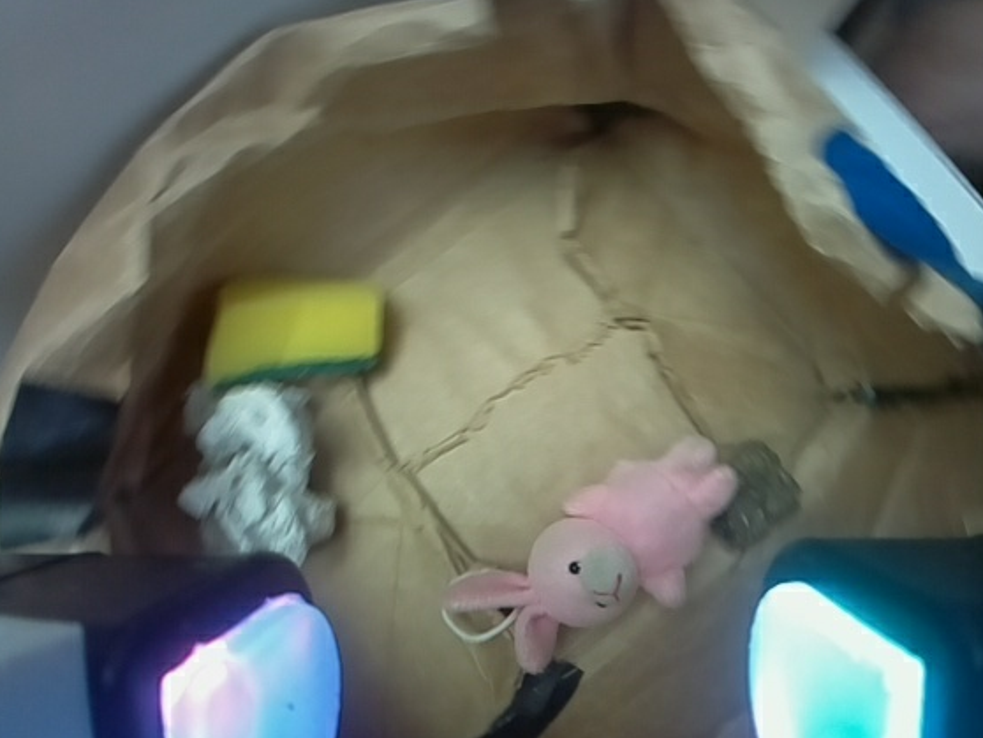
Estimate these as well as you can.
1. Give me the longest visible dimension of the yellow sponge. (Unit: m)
0.058 m.
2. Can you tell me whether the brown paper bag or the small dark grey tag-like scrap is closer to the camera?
It looks like the brown paper bag is nearer.
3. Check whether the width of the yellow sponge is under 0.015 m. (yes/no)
No
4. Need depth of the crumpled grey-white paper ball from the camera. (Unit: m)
It's about 0.177 m away.
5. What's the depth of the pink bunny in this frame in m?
0.183 m or so.
